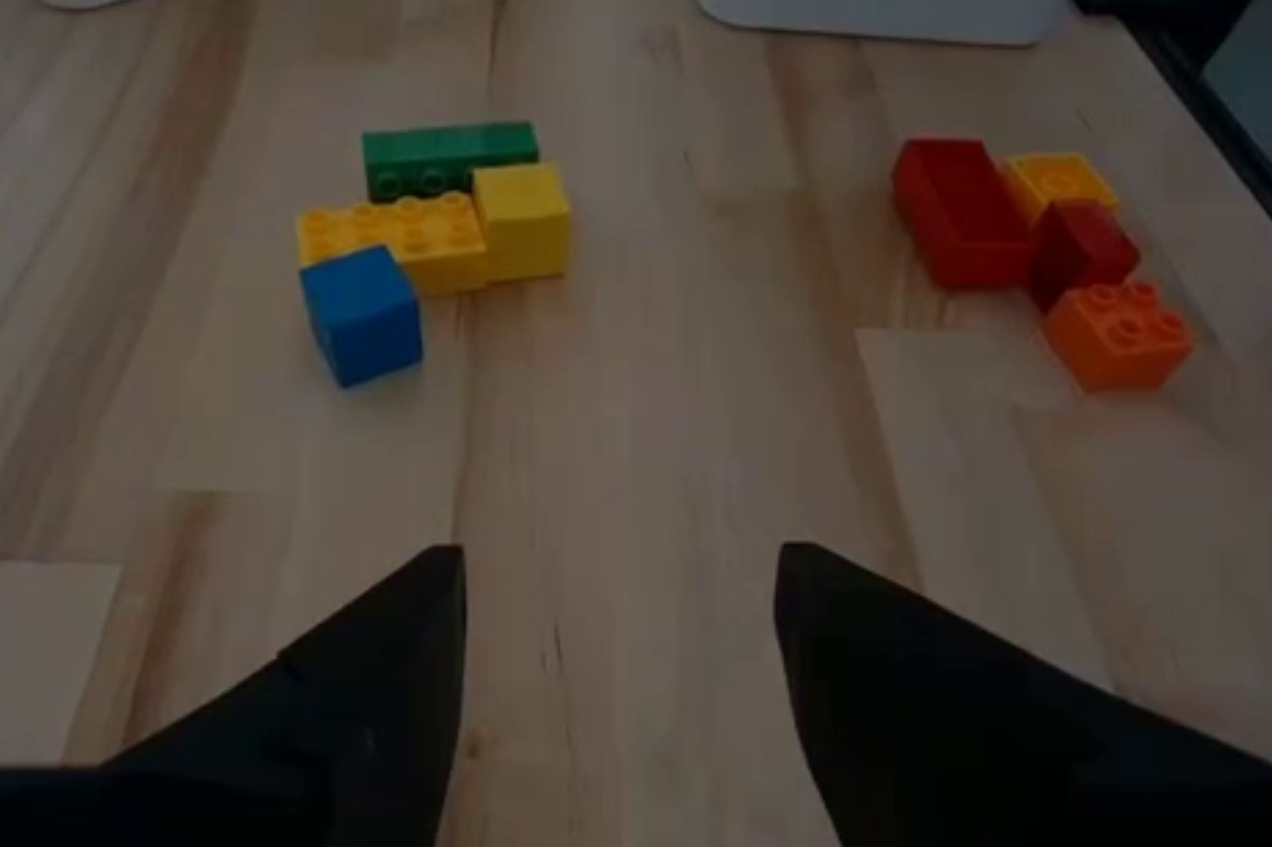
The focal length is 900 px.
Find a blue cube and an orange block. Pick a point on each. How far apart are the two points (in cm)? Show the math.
Blue cube: pixel (360, 293), depth ≈ 28.1 cm
Orange block: pixel (1121, 340), depth ≈ 29.7 cm
Offset in the image plane ≈ 25.2 cm
Depth offset = 29.7 - 28.1 = 1.6 cm
Total distance = √(offset in the image plane² + depth offset²) = √(25.2² + 1.6²) = 25.3 cm
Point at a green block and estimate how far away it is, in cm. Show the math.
Location: (420, 164)
Opposite edges: (367, 168), (540, 153)
Span in the image = √((540 - 367)² + (168 - 153)²) = 174 px
True span ≈ 6.3 cm
Depth = focal length × true span / span in the image = 900 × 6.3 / 174 = 32.6 cm
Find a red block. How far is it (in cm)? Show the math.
Location: (956, 202)
Opposite edges: (914, 237), (1005, 192)
Span in the image = √((1005 - 914)² + (237 - 192)²) = 102 px
True span ≈ 3.8 cm
Depth = focal length × true span / span in the image = 900 × 3.8 / 102 = 33.5 cm
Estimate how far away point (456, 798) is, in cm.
21.9
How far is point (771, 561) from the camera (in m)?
0.264
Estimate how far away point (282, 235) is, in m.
0.340
